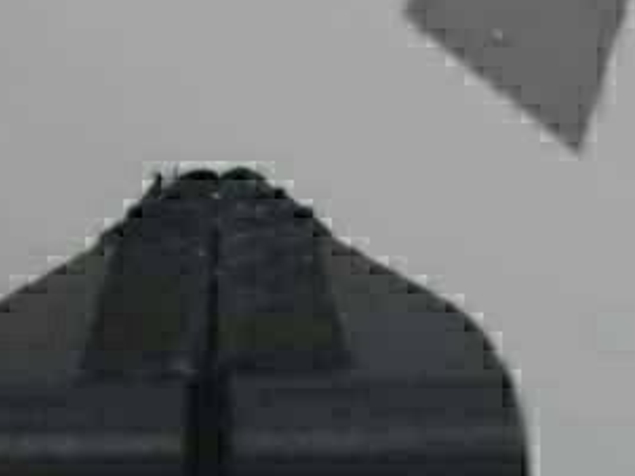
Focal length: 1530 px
I need to know if the point at column 550, row 93 is closer than 15 inches to the camera. True or false?
=> False
Which is nearer in depth, the point at column 62, row 159 or the point at column 624, row 271?
=> point at column 624, row 271
Tell me the distance from the viewpoint to the point at column 607, row 240. Report lengths in inches. Leave out the unit.
=> 23.0
What depth would a depth sensor at the camera report for the point at column 103, row 214 (inches)? Leave out the unit.
=> 36.8
Measure how far the point at column 103, row 214 and the point at column 550, row 93 are from each other. Report lengths in inches. Leave out the unit.
=> 16.4
distance camera the point at column 437, row 219
Report lengths in inches. Leave out the unit.
=> 26.3
camera to the point at column 465, row 268 distance pls
Report lengths in inches. Leave out the unit.
=> 26.1
